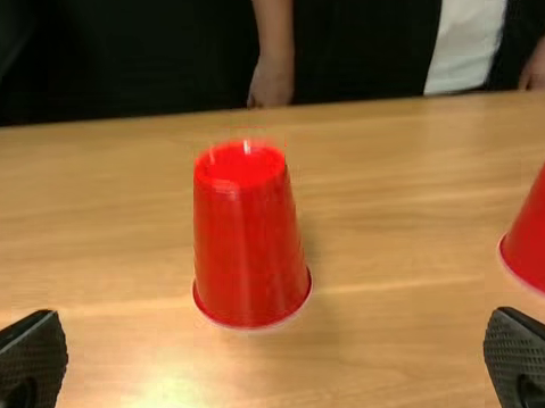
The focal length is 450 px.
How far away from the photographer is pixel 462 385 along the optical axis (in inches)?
11.26

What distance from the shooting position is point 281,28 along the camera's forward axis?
624mm

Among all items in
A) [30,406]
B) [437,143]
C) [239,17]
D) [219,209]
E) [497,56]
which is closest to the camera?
[30,406]

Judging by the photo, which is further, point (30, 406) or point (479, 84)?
point (479, 84)

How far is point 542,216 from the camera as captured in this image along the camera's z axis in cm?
32.3

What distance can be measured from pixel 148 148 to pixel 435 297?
1.254 feet

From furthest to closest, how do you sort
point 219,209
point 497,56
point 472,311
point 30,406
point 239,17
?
point 497,56, point 239,17, point 472,311, point 219,209, point 30,406

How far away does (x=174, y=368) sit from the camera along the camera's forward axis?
0.306 metres

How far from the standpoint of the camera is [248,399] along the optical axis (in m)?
0.286

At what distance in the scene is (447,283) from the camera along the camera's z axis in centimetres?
35.6

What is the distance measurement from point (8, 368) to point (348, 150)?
0.491 m

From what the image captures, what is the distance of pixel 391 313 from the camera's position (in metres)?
0.335

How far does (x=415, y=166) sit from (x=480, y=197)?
79 millimetres

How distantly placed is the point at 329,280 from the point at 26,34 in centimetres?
56.4

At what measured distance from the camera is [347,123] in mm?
591

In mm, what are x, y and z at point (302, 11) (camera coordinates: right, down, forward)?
(42, -271, 611)

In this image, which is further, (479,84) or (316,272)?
(479,84)

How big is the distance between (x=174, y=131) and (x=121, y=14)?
0.187 meters

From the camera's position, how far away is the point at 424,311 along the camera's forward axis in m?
0.334

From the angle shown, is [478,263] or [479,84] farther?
[479,84]

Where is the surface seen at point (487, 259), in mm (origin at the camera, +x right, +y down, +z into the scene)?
(180, 47, 375)

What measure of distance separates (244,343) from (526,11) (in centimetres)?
63.9

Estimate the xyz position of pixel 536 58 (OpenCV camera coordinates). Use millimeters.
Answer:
(417, -230, 687)
